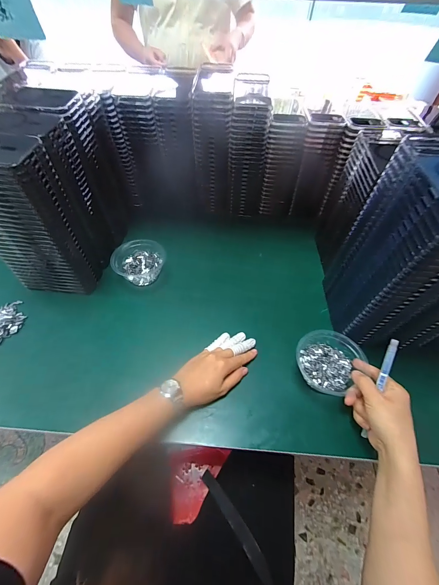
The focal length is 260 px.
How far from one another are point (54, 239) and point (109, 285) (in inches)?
6.14

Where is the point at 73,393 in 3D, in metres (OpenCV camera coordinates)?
(-0.247, 0.172, 0.441)

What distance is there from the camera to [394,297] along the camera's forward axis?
358 mm

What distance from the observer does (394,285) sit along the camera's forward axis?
0.34 m

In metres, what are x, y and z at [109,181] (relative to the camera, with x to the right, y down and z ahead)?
(-0.242, -0.245, 0.574)

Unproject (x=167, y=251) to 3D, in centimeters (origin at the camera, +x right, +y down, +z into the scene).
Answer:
(-12.2, -9.6, 61.3)

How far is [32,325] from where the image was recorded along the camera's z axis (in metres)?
0.51

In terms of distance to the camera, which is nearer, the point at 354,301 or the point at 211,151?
the point at 354,301

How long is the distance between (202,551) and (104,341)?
0.58 metres

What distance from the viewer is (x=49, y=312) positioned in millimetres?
521

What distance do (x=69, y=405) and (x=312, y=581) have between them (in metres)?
1.04

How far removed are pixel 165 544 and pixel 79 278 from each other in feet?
2.20

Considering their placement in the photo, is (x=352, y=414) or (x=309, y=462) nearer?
(x=352, y=414)

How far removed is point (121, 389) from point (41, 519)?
0.24 metres

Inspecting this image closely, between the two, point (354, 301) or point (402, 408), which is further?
point (354, 301)

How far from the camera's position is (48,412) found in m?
0.42

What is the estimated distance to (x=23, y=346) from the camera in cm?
48.5

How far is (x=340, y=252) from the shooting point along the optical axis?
0.51m

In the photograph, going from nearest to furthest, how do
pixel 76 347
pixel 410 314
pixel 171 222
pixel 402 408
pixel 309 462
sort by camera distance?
pixel 402 408 < pixel 410 314 < pixel 76 347 < pixel 171 222 < pixel 309 462

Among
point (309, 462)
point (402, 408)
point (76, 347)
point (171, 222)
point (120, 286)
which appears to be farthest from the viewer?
point (309, 462)

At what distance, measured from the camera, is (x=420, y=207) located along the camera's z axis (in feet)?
0.95

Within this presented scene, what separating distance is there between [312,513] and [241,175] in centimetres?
117.9

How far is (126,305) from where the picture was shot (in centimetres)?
53.6
